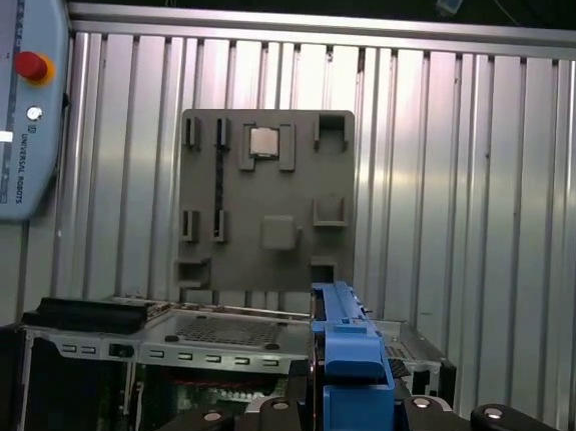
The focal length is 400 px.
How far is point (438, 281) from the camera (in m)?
0.48
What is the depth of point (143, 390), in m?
0.39
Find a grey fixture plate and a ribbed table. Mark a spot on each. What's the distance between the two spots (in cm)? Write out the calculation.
Grey fixture plate: pixel (264, 201), depth ≈ 47.4 cm
Ribbed table: pixel (501, 181), depth ≈ 48.6 cm
Gap in the image plane ≈ 28.9 cm
Depth gap = 48.6 - 47.4 = 1.2 cm
Distance = √(gap in the image plane² + depth gap²) = √(28.9² + 1.2²) = 28.9 cm
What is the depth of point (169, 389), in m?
0.45
